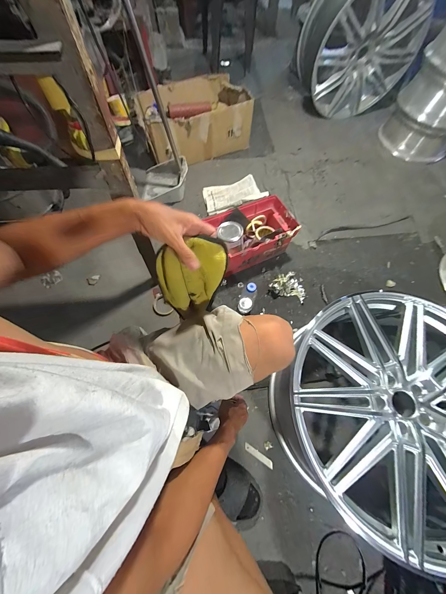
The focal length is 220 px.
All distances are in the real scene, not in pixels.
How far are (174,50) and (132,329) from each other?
2.256 metres

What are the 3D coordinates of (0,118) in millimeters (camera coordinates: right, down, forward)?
(-800, -644, 808)

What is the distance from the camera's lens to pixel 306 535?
2.027 ft

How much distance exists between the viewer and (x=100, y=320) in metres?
0.886

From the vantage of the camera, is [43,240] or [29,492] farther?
[43,240]

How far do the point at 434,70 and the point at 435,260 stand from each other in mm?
909

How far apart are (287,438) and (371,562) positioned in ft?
1.097

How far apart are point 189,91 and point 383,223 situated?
118.8 cm

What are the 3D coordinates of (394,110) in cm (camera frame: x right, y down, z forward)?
(100.7, -109.6, 131.6)

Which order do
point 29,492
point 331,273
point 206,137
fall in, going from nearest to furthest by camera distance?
1. point 29,492
2. point 331,273
3. point 206,137

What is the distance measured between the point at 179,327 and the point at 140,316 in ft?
1.549

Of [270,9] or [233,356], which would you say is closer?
[233,356]

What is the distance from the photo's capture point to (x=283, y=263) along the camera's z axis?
0.996m

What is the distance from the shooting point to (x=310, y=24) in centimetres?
120.5

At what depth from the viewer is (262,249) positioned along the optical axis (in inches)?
34.64

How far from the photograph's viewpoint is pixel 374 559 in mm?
585

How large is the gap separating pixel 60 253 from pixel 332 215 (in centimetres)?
112.9

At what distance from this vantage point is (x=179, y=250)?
357 mm

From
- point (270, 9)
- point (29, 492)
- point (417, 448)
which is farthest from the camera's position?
point (270, 9)

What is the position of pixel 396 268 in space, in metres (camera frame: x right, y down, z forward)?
(0.753, -0.123, 0.973)

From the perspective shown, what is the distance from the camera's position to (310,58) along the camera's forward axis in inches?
51.71

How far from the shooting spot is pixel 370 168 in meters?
1.224
